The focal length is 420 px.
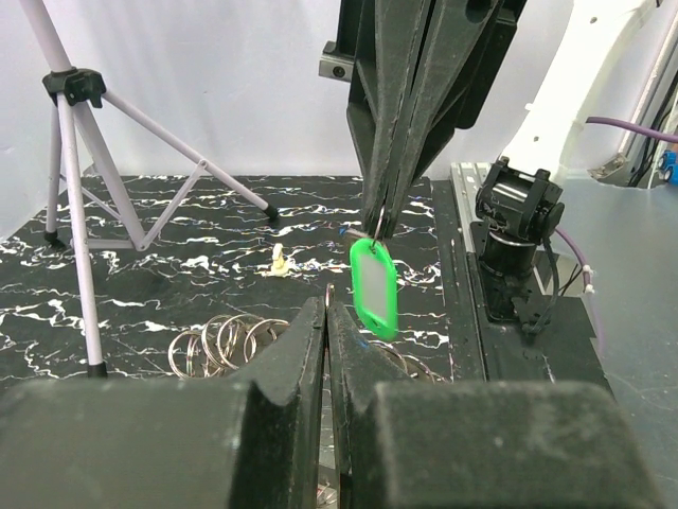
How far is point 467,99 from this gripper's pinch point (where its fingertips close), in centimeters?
11.3

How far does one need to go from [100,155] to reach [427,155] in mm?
452

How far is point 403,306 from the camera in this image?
0.515 m

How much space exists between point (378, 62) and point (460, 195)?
0.601m

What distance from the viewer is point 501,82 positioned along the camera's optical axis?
2.231 feet

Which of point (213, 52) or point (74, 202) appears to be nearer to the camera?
point (74, 202)

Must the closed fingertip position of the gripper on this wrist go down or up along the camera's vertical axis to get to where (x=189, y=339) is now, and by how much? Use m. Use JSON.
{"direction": "down", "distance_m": 0.080}

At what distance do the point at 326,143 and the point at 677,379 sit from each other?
60.4cm

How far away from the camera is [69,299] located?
1.842ft

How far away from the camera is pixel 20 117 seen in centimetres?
71.1

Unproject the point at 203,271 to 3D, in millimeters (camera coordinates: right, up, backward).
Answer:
(-181, -20, -589)

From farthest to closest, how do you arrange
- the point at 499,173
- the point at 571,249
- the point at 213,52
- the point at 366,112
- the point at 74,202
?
the point at 213,52, the point at 571,249, the point at 499,173, the point at 74,202, the point at 366,112

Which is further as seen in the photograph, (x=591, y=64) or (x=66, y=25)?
(x=66, y=25)

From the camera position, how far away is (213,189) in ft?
2.527

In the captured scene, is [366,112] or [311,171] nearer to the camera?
[366,112]

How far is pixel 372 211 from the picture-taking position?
0.146 metres

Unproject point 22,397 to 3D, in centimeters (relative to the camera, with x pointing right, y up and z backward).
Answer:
(-2.5, -1.1, -3.3)

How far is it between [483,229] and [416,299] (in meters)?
0.175

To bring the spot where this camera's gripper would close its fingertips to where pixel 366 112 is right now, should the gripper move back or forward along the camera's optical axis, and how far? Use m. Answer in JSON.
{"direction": "forward", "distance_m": 0.039}

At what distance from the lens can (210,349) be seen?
0.476 metres

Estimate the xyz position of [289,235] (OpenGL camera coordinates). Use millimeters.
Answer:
(-64, 34, -644)

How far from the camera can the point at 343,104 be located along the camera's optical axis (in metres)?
0.714

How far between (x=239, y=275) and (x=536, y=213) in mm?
382

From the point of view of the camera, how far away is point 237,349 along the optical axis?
18.97 inches

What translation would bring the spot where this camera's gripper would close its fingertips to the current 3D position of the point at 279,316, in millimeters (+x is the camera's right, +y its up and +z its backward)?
(-63, -54, -366)

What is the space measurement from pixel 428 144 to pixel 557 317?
0.401m

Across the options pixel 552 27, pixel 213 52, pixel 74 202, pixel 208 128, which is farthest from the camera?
pixel 208 128
